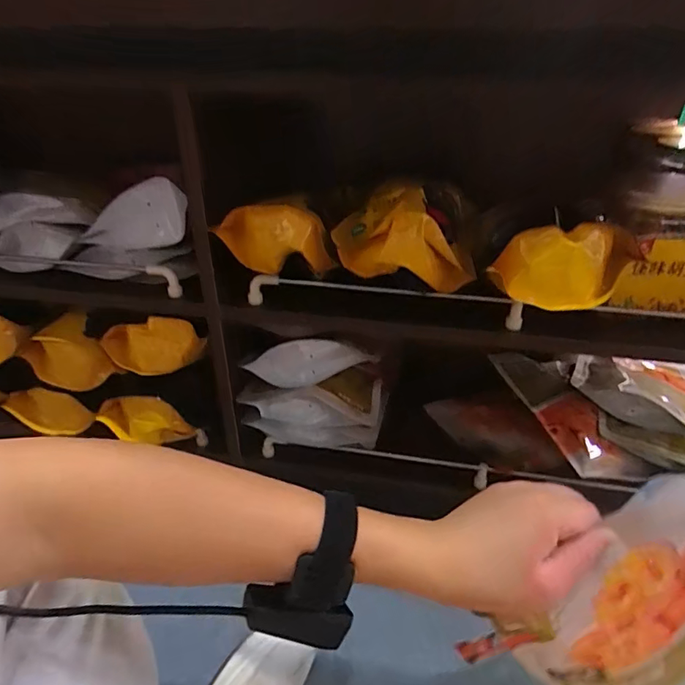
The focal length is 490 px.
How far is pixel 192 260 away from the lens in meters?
0.549

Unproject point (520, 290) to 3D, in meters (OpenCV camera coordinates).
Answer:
(0.143, -0.042, 0.391)

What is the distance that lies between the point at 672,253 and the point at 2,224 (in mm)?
685

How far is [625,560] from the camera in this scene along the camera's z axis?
326 mm

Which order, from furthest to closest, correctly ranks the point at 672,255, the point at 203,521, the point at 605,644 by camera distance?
the point at 672,255 > the point at 605,644 > the point at 203,521

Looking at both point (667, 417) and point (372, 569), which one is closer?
point (372, 569)

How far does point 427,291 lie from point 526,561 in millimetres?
247

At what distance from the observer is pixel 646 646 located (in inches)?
14.16

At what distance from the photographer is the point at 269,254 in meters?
0.445

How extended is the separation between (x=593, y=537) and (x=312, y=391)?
316 millimetres

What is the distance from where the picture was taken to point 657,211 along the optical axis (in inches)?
16.70

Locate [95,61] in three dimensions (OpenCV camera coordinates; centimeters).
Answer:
(-20.8, -23.6, 40.9)

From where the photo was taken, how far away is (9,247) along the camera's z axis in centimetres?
58.0

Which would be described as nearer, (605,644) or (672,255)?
(605,644)

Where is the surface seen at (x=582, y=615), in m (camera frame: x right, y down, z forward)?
(0.170, 0.193, 0.343)

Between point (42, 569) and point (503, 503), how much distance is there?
0.274m

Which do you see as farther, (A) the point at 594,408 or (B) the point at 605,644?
(A) the point at 594,408

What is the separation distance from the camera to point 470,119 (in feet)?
1.884

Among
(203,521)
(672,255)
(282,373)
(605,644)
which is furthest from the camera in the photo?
(282,373)

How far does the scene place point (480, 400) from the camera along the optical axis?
69.0 centimetres

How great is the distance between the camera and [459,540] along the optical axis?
312 millimetres

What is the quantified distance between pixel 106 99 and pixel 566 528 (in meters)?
0.542

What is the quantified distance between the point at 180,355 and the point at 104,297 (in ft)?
0.336
